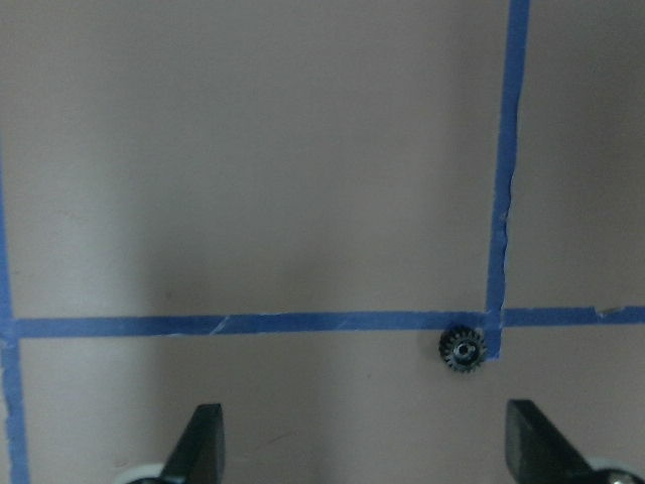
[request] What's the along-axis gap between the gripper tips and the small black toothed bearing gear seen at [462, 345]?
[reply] 3 in along the approach axis.
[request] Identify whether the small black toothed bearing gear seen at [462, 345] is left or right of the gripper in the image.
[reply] My answer: right.
